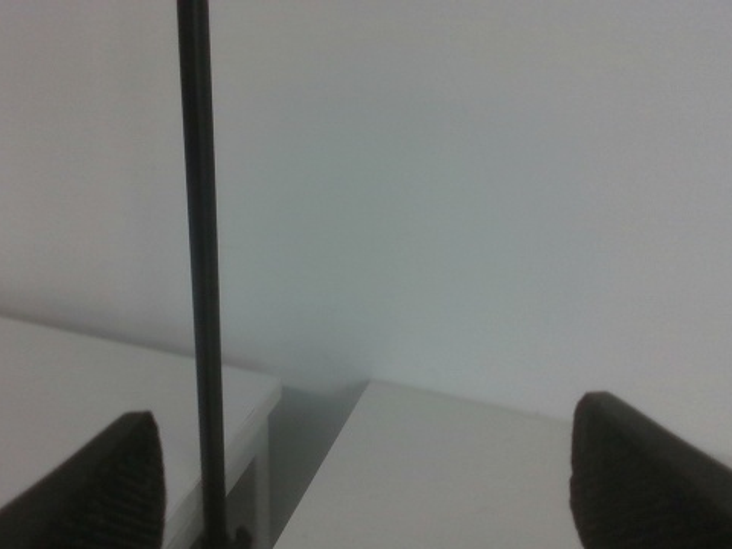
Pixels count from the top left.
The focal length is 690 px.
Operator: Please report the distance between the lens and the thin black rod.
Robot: Somewhere near 0.442m.
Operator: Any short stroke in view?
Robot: no
